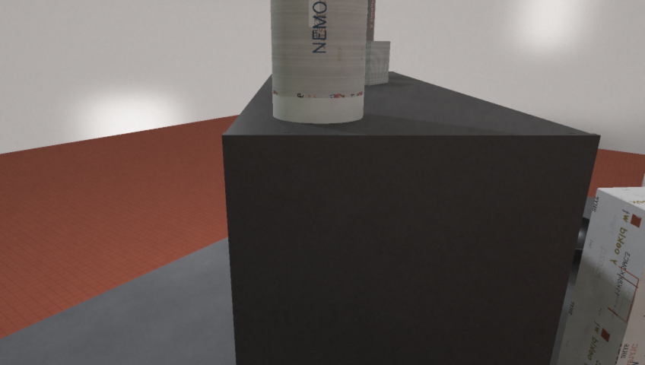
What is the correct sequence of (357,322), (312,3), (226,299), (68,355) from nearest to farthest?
(312,3), (357,322), (68,355), (226,299)

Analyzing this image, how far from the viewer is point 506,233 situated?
0.245 m

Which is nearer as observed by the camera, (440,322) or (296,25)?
(296,25)

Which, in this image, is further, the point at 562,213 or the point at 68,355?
the point at 68,355

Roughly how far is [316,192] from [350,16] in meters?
0.102

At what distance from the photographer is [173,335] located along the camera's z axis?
467mm

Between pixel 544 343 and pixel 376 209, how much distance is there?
147 mm

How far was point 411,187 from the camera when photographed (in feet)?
0.762

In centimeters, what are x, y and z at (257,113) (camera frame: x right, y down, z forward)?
(-4.4, -4.6, 28.6)

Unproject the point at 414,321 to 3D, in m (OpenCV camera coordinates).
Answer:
(0.057, 0.085, 0.260)

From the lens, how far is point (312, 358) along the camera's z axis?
26.5 cm

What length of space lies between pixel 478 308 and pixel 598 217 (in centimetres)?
15.8

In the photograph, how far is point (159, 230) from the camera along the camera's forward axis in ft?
7.708

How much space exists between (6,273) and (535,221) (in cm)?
228.9

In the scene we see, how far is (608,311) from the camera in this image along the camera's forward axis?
332 millimetres

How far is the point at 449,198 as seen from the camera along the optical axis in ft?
0.773

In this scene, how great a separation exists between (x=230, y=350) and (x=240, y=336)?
213mm

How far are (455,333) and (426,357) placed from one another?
0.080 feet

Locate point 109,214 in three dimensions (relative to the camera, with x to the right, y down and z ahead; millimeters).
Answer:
(-1280, 194, 2543)

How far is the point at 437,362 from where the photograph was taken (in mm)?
271

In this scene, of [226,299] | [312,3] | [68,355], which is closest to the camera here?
[312,3]

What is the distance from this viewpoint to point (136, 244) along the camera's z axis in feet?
7.153
